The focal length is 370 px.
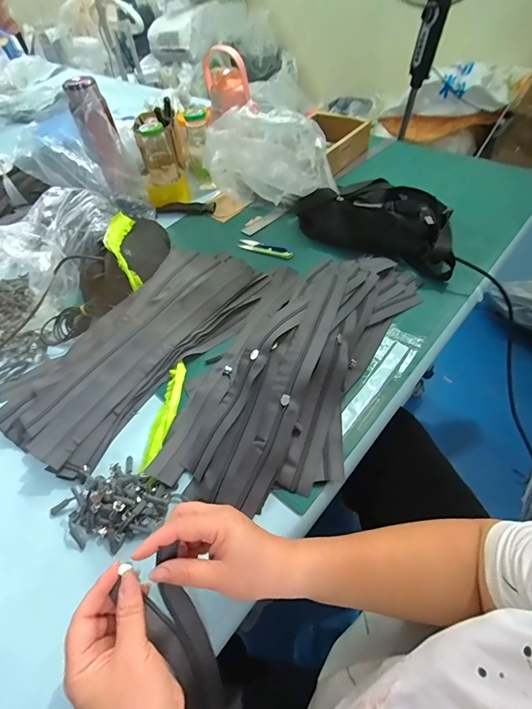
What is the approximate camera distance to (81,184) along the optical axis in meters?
0.763

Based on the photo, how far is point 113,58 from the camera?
76.18 inches

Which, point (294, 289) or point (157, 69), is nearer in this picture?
point (294, 289)

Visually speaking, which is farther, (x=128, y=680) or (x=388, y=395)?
(x=388, y=395)

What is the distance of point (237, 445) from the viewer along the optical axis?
44.2 cm

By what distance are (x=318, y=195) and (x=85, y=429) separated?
1.857 ft

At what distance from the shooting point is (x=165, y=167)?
0.783 metres

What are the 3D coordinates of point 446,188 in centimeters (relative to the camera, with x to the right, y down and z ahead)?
(49.1, -45.2, 100.6)

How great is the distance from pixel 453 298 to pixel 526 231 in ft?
2.873

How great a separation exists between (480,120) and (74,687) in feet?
6.475

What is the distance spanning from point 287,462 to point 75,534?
25.3cm

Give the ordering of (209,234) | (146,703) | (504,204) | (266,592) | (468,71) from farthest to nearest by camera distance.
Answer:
(468,71)
(504,204)
(209,234)
(266,592)
(146,703)

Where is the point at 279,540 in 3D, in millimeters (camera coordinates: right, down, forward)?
(12, 171, 340)

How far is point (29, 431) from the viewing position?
0.487 m

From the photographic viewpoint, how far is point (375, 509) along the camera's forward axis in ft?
1.786

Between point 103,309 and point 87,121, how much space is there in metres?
0.432

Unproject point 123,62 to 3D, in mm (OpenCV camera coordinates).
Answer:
(-767, -1578, 1993)

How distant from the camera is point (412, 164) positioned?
1014mm

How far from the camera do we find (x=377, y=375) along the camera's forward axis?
0.522 metres

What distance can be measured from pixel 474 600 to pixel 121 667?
29.5 cm

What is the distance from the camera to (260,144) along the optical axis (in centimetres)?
61.6

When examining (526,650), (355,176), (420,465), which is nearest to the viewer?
(526,650)

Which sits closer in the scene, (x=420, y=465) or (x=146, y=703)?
(x=146, y=703)
